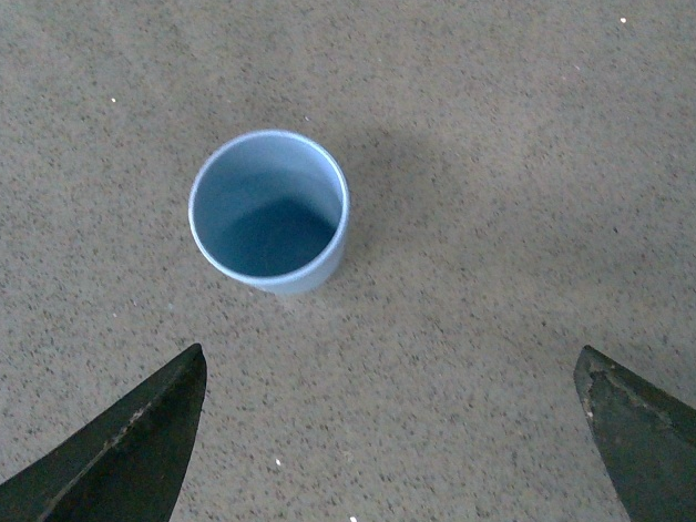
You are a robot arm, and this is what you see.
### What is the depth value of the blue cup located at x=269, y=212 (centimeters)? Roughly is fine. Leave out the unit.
30

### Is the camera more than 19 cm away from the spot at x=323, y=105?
Yep

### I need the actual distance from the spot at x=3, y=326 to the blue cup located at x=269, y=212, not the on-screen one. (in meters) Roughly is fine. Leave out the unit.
0.21

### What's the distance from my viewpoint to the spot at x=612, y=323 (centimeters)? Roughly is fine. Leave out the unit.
30

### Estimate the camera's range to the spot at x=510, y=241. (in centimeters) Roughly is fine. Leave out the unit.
32

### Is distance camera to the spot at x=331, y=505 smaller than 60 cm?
Yep

